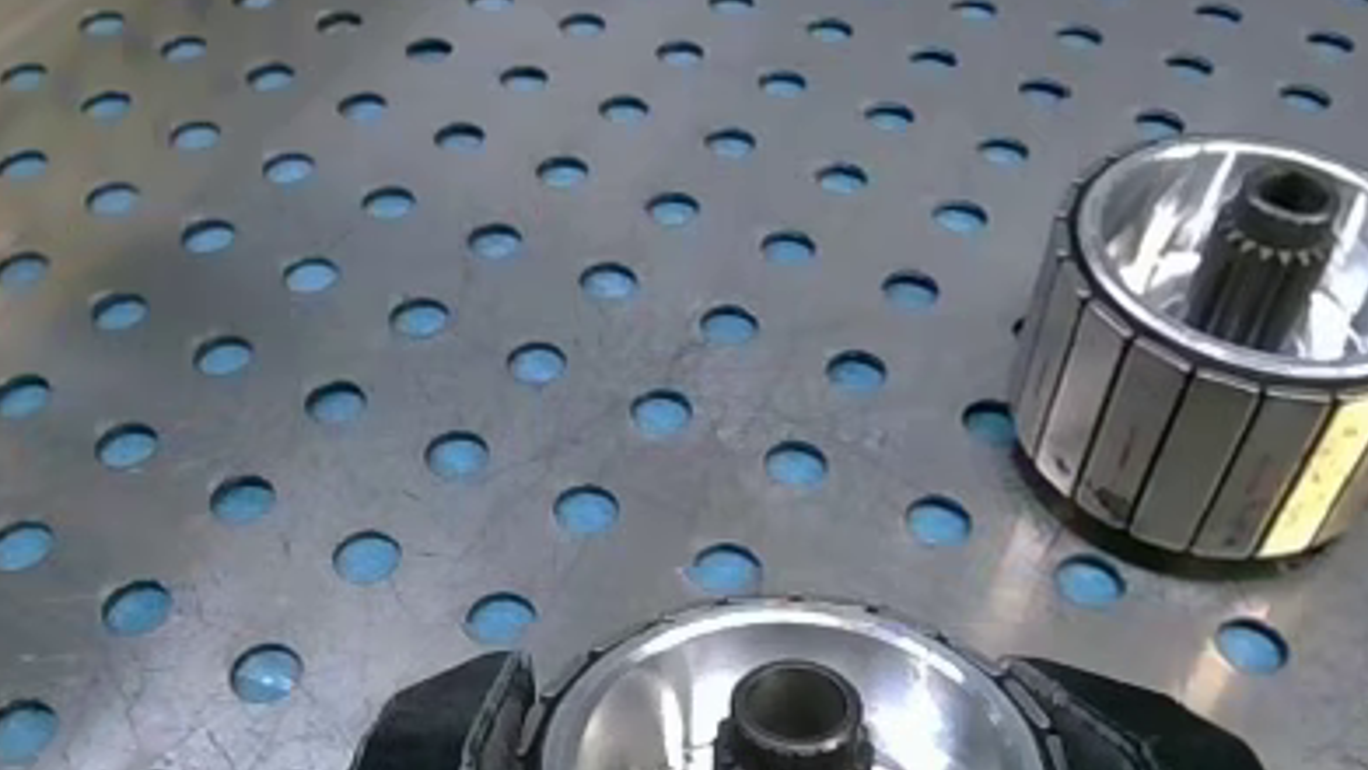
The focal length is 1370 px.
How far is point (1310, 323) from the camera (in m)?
0.12
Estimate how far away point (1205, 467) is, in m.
0.12
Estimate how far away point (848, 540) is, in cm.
13.3
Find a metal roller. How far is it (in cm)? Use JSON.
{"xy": [1254, 313], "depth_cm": 11.8}
